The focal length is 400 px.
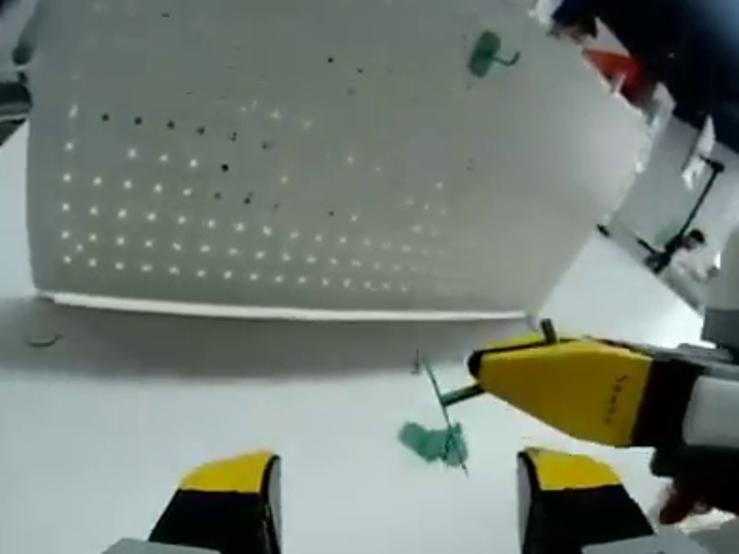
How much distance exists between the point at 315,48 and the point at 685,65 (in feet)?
15.534

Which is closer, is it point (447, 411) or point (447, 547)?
point (447, 547)

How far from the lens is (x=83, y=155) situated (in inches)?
9.15

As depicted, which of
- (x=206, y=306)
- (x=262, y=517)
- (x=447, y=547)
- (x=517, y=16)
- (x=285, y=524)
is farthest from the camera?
(x=206, y=306)

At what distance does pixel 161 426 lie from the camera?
25.9cm

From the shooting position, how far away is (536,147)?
0.412m

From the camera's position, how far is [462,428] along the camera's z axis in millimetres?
383

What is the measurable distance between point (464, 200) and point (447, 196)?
0.086ft

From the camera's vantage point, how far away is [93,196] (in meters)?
0.255

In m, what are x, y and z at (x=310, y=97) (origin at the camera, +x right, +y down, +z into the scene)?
(-0.047, -0.137, 0.283)

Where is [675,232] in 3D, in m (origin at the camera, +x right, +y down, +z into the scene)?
(1.899, -0.267, 1.955)

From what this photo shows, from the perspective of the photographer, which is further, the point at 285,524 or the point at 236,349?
the point at 236,349

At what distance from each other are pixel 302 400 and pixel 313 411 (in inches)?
0.57

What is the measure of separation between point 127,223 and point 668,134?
5899mm

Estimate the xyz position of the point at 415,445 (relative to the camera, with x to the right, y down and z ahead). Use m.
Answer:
(0.040, 0.153, 0.339)

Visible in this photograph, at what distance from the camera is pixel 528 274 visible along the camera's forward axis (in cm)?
57.2

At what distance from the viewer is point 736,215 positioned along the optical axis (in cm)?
345.3

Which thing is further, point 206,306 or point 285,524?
point 206,306

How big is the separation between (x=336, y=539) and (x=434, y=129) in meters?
0.350

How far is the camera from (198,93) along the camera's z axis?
0.246 meters

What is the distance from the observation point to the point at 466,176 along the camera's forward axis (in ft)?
1.306

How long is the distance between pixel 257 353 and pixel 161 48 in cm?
27.3

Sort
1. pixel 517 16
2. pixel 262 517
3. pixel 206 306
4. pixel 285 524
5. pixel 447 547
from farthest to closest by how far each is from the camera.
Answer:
pixel 206 306 → pixel 517 16 → pixel 447 547 → pixel 285 524 → pixel 262 517
